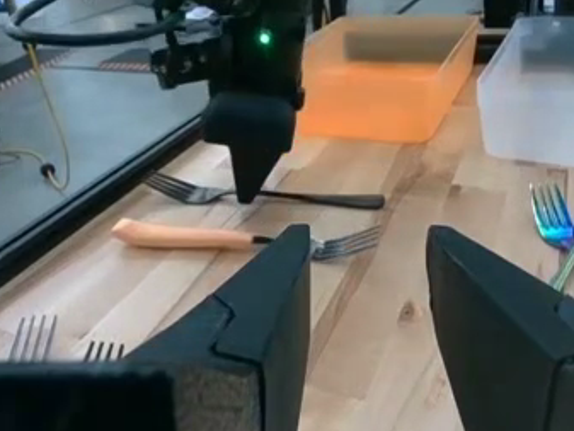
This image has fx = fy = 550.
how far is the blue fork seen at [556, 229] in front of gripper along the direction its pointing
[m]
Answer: 0.240 meters
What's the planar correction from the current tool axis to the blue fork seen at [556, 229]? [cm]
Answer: right by 15.0 centimeters / down by 12.3 centimeters
